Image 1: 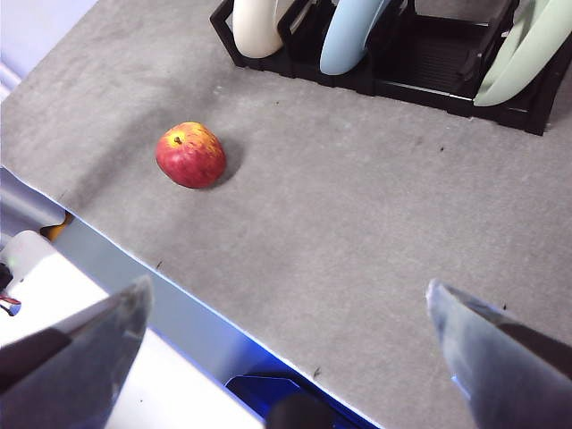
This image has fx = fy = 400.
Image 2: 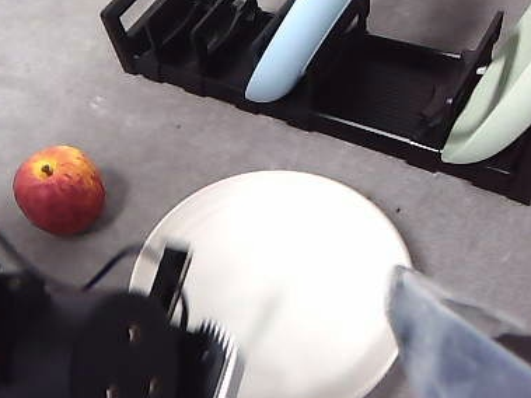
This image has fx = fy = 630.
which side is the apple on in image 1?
Left.
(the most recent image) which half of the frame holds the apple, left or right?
Left.
